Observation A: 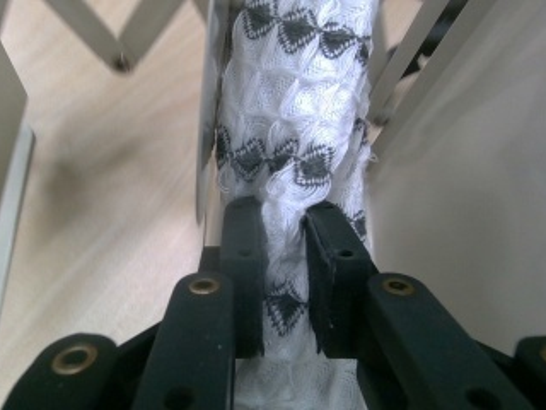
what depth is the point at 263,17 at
9.6 cm
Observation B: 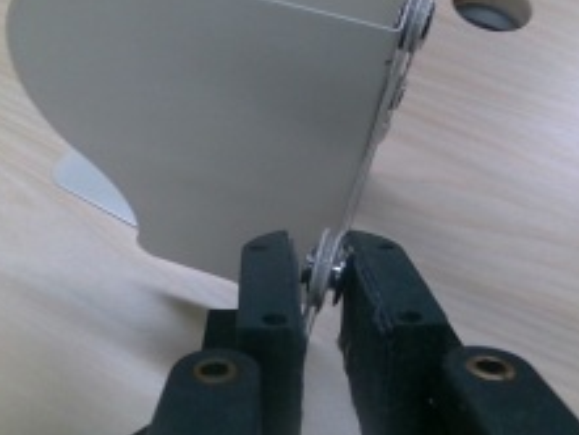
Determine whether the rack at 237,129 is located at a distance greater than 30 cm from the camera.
Nope
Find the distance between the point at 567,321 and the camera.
25.4 cm
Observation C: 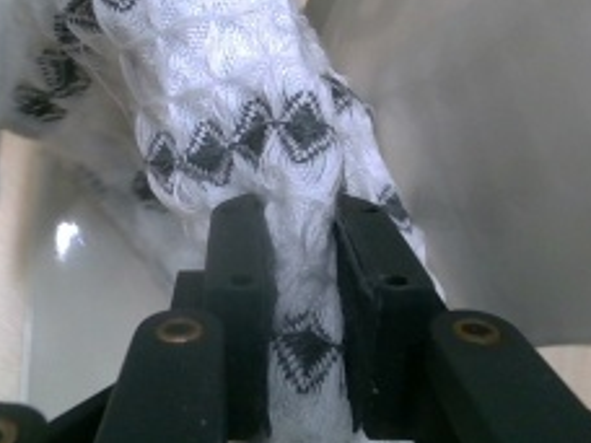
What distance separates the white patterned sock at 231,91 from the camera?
10.3 cm
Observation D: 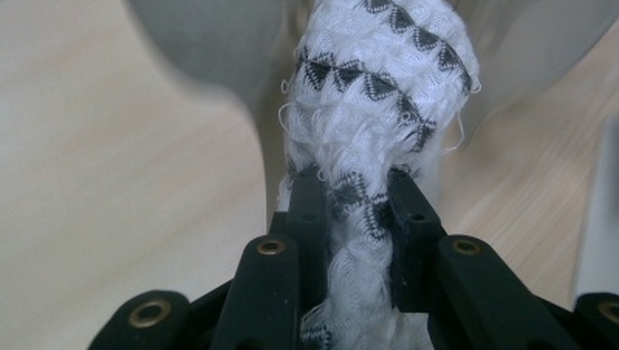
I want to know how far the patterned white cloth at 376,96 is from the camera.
9.4 cm
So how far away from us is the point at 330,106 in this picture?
9.6 cm
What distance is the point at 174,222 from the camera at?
18.3 cm
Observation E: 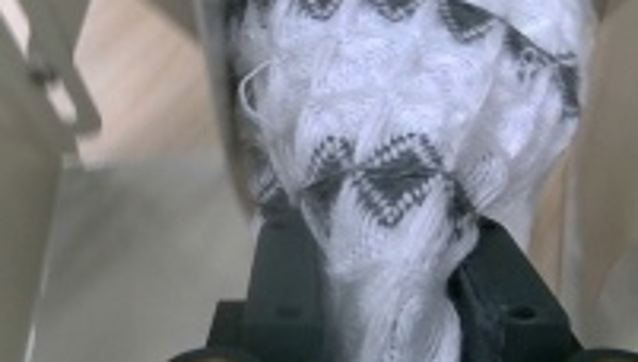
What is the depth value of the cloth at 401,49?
9.3 cm
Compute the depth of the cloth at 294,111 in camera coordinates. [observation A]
9.9 cm
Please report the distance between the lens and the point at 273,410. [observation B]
7.9 cm
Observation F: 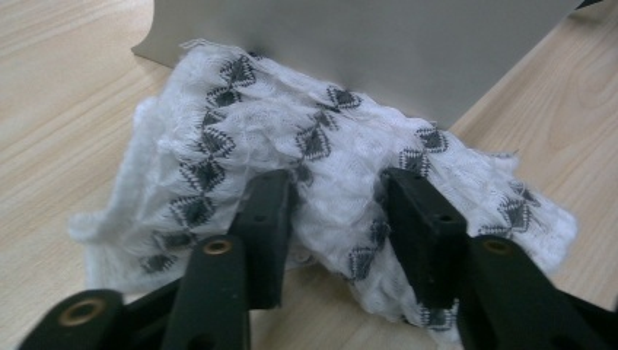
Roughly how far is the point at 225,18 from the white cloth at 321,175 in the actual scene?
6.9 cm
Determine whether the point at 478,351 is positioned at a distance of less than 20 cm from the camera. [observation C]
Yep
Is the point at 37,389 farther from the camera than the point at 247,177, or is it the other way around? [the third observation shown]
The point at 37,389
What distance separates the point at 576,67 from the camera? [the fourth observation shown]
23.5 cm
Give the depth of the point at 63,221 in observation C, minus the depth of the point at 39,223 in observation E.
-9.3 cm
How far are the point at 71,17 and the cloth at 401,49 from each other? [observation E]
14.6 cm
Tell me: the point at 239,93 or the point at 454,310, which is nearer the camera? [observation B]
The point at 239,93
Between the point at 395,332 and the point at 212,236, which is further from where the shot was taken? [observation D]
The point at 212,236
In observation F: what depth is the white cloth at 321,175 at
9.4 cm
